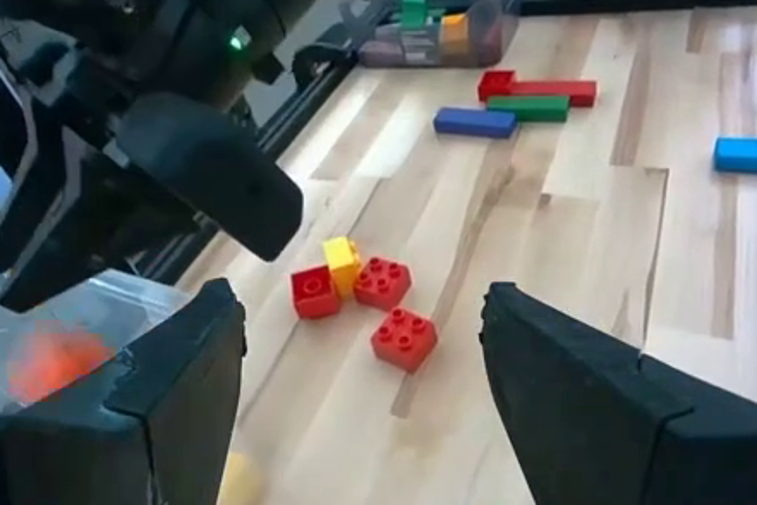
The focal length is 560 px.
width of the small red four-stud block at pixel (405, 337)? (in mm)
Looks like 36 mm.
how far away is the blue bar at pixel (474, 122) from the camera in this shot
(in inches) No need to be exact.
Depth: 21 in.
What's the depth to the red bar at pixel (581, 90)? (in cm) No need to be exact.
It's about 52 cm away.
